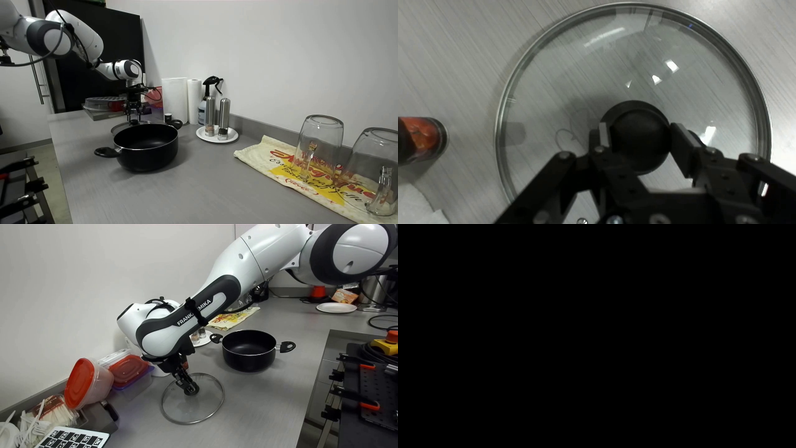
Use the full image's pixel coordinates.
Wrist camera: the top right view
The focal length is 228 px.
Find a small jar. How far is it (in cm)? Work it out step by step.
Pixel: (421, 140)
Opposite edges: (422, 117), (422, 161)
Apparent size = 161 - 117 = 44 px
Real size ~ 3.8 cm
Depth = focal length * real size / apparent size = 228 * 3.8 / 44 = 19.7 cm
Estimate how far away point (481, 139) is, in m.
0.218
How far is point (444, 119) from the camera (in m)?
0.220
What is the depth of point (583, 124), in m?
0.219
